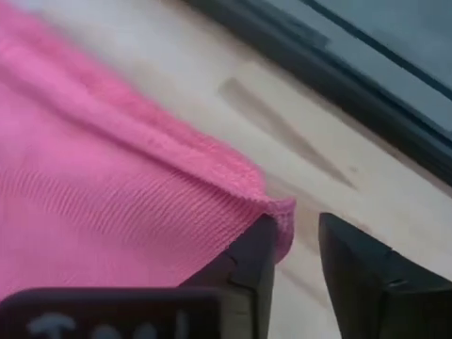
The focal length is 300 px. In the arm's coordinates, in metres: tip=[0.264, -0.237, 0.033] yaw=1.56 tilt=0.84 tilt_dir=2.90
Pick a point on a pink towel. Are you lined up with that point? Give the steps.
Pink towel: at (112, 198)
Spot straight below the gripper: (265, 249)
Error right in the image ≈ -0.072 m
Error up in the image ≈ 0.015 m
Image right, in the arm's axes = (cos(yaw), sin(yaw)) = (cos(1.56), sin(1.56)) = (0.011, 1.000)
Image up, in the arm's axes = (-sin(yaw), cos(yaw)) = (-1.000, 0.011)
Move = error right × image right + error up × image up = -0.072 × (0.011, 1.000) + 0.015 × (-1.000, 0.011) = (-0.016, -0.072) m
New position = tip + move = (0.264, -0.237) + (-0.016, -0.072) = (0.248, -0.309) m
Distance to move = √((-0.016)² + (-0.072)²) = 0.074 m
Lined up (within 0.02 m)? 0.074 ≥ 0.02, so no
